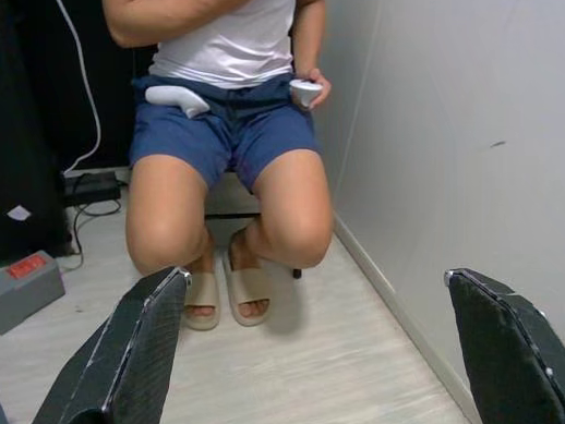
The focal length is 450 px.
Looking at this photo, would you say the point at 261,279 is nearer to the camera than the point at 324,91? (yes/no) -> No
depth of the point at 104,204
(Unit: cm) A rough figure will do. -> About 140 centimeters
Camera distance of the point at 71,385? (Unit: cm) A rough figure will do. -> About 7 centimeters
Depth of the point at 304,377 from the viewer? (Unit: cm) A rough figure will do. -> About 102 centimeters
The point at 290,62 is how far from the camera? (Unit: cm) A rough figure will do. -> About 101 centimeters
